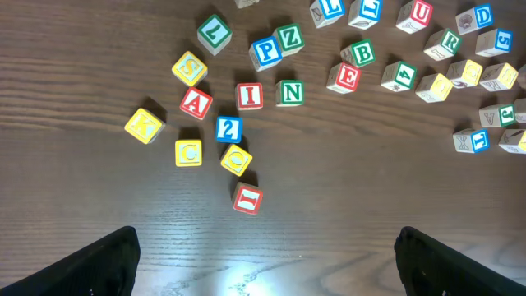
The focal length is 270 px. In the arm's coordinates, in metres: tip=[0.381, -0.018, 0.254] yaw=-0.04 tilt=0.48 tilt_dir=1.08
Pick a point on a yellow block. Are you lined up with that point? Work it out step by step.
Yellow block: pixel (236, 159)
Where the gripper would land: (219, 168)
Gap right in the image ≈ 0.019 m
Gap up in the image ≈ 0.013 m
Image right, in the arm's axes = (cos(yaw), sin(yaw)) = (cos(-0.04), sin(-0.04)) = (0.999, -0.040)
Image up, in the arm's axes = (-sin(yaw), cos(yaw)) = (0.040, 0.999)
Move = gap right · image right + gap up · image up = 0.019 · (0.999, -0.040) + 0.013 · (0.040, 0.999) = (0.020, 0.012) m
New position = tip + move = (0.381, -0.018) + (0.020, 0.012) = (0.401, -0.006) m
Distance to move = √(0.020² + 0.012²) = 0.023 m
Lined up (within 0.02 m)? 0.023 ≥ 0.02, so no
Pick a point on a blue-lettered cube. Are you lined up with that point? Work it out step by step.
Blue-lettered cube: pixel (264, 52)
Where the gripper would land: (219, 168)
Gap right in the image ≈ 0.050 m
Gap up in the image ≈ 0.142 m
Image right, in the arm's axes = (cos(yaw), sin(yaw)) = (cos(-0.04), sin(-0.04)) = (0.999, -0.040)
Image up, in the arm's axes = (-sin(yaw), cos(yaw)) = (0.040, 0.999)
Move = gap right · image right + gap up · image up = 0.050 · (0.999, -0.040) + 0.142 · (0.040, 0.999) = (0.056, 0.140) m
New position = tip + move = (0.381, -0.018) + (0.056, 0.140) = (0.437, 0.122) m
Distance to move = √(0.056² + 0.140²) = 0.151 m
Lined up (within 0.02 m)? 0.151 ≥ 0.02, so no
